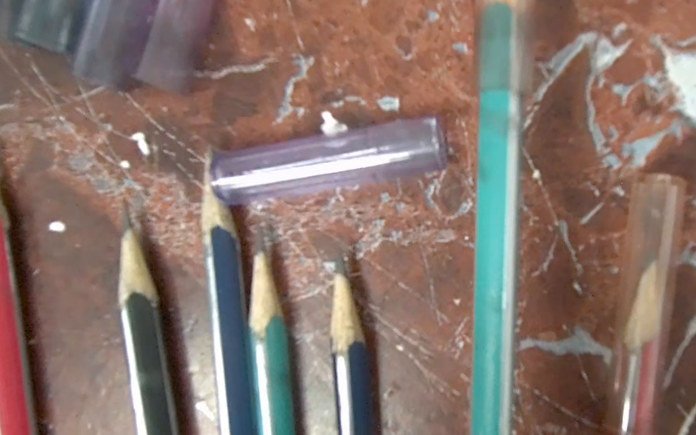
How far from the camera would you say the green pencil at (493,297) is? 9.2 cm
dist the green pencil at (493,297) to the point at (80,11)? 10.0 cm
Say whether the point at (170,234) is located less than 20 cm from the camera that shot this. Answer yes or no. Yes
